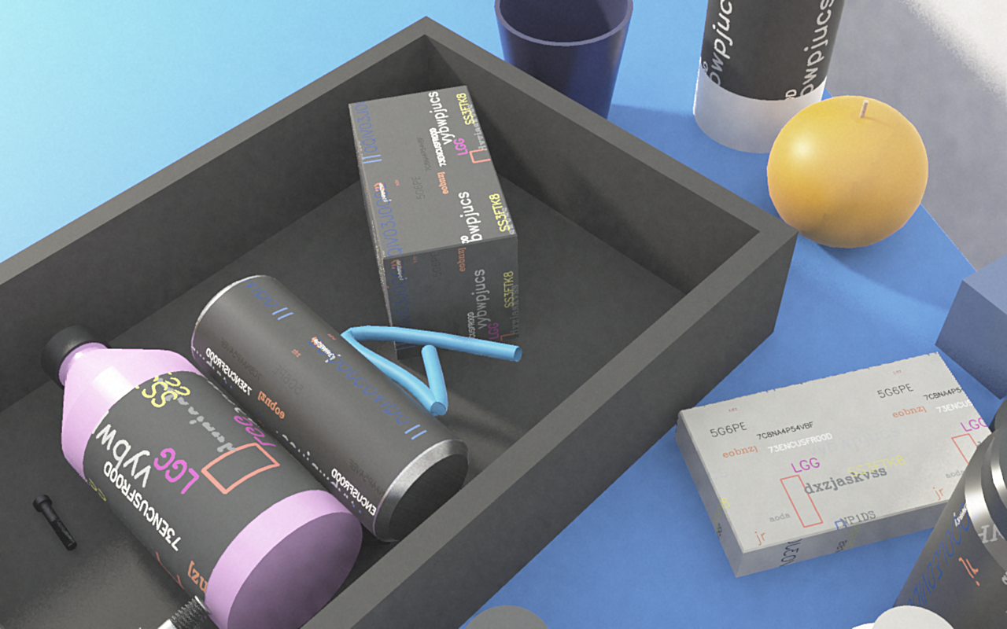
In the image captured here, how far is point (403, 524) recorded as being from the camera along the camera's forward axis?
45.9 cm

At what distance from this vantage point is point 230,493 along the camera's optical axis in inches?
17.43

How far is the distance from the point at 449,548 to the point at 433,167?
20.9 centimetres

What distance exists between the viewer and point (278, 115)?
23.35 inches

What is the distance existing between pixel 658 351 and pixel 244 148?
0.25 m

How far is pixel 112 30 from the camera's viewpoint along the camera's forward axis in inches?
30.58

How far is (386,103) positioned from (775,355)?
0.797 ft

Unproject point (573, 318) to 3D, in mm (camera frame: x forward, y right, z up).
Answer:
(590, 37, -2)

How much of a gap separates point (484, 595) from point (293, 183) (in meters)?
0.27

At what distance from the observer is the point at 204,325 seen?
0.49 meters

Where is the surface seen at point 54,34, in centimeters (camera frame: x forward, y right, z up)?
(77.5, -31.2, 19.5)

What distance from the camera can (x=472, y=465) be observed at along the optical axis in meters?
0.53

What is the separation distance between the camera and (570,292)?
602mm

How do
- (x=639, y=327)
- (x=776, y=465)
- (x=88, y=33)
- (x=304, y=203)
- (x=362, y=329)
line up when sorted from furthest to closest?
(x=88, y=33)
(x=304, y=203)
(x=639, y=327)
(x=362, y=329)
(x=776, y=465)

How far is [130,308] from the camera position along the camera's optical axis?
0.58 meters

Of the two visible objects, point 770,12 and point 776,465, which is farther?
point 770,12
